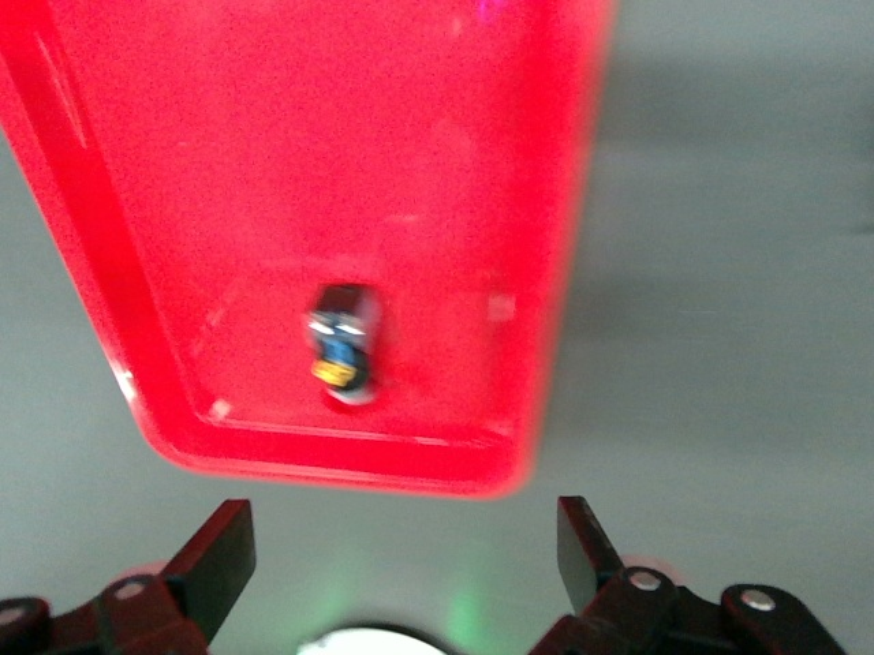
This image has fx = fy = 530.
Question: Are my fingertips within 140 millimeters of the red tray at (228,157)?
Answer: no

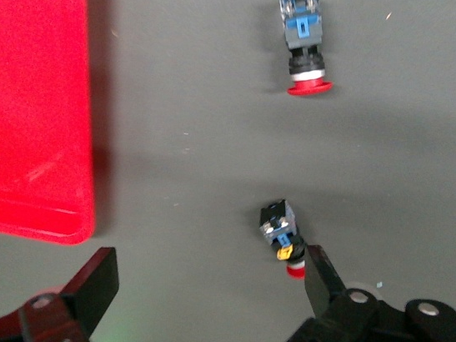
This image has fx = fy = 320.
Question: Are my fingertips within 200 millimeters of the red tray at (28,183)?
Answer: no

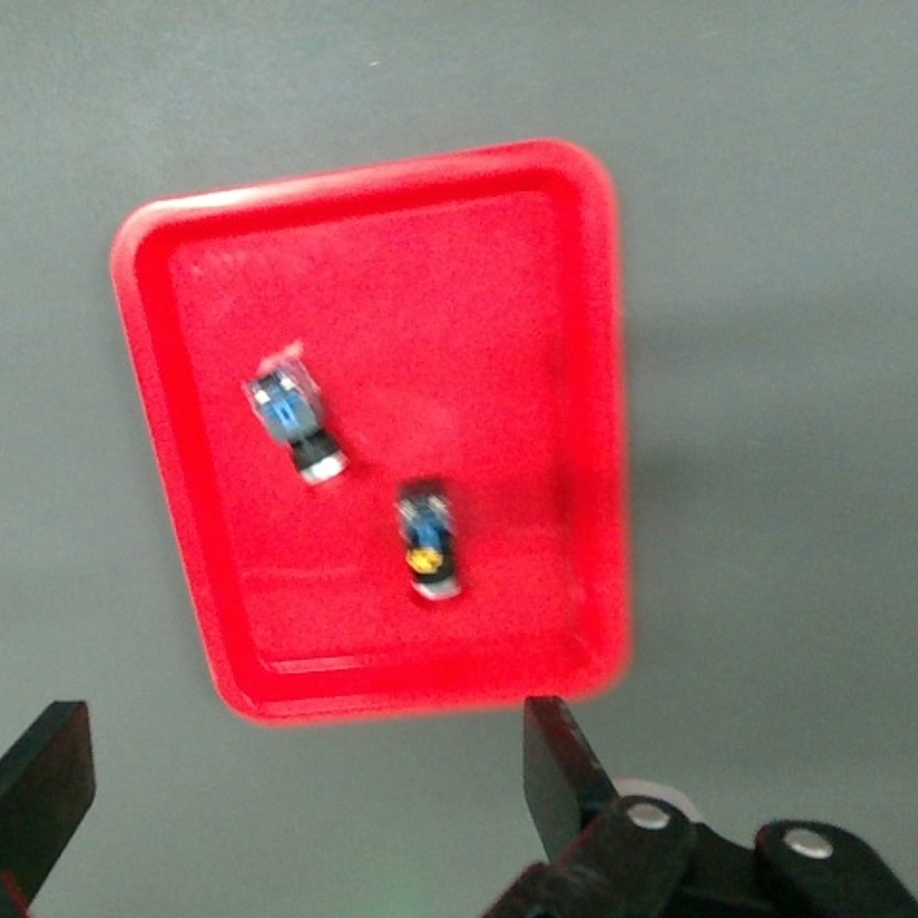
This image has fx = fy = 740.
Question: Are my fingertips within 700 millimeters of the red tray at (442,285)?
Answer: yes

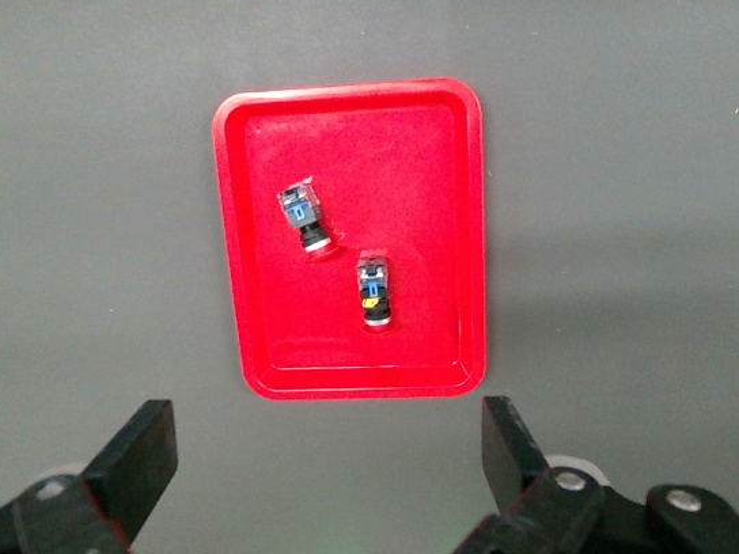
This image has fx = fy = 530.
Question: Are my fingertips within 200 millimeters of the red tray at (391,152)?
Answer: no

